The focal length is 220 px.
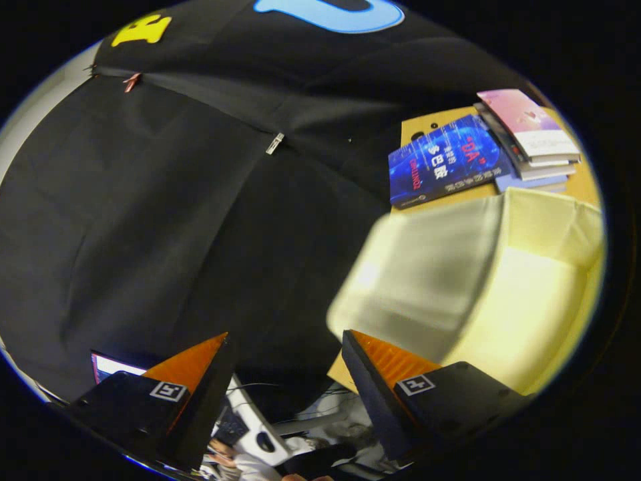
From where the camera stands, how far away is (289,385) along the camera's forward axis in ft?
2.456

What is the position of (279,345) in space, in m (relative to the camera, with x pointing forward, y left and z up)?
(0.736, 0.145, -0.456)

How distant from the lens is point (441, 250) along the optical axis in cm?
39.7

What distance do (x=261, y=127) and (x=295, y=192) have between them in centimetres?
32.0

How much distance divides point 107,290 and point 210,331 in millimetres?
393

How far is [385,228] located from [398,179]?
14.5 centimetres

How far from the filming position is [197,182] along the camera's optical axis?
0.598m

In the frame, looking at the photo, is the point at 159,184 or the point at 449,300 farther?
the point at 159,184

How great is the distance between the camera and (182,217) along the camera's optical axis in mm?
575

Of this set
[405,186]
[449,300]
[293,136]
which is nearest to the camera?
[449,300]

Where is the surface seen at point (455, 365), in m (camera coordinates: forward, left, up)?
(0.072, -0.067, -0.066)

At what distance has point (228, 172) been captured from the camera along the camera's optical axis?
651mm

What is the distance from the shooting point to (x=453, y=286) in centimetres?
34.8

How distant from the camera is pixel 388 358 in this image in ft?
0.329

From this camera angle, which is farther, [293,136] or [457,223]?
[293,136]

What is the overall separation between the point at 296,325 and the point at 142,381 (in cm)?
78.5

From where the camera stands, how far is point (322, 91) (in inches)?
22.31
